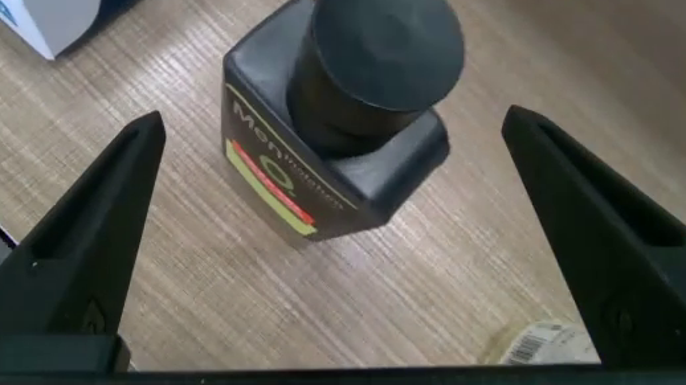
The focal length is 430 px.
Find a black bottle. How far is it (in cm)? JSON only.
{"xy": [342, 69], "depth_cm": 8.5}
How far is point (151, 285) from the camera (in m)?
0.19
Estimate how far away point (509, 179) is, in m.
0.24
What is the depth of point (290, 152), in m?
0.13
